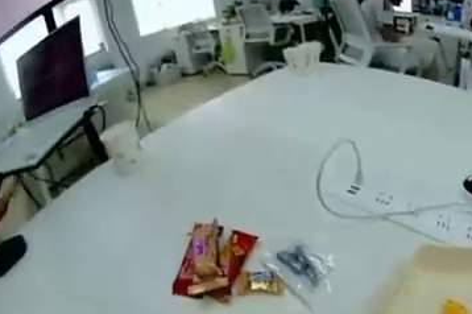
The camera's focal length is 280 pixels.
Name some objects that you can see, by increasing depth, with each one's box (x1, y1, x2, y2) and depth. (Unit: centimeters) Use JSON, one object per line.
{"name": "clear plastic packet", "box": [260, 243, 334, 309], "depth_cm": 26.5}
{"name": "red snack packet", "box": [171, 223, 211, 297], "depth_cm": 27.4}
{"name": "red snack packet", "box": [208, 230, 258, 302], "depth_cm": 29.5}
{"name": "white paper cup", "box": [100, 121, 141, 175], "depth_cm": 44.2}
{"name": "white paper cup", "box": [283, 41, 323, 75], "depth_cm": 76.4}

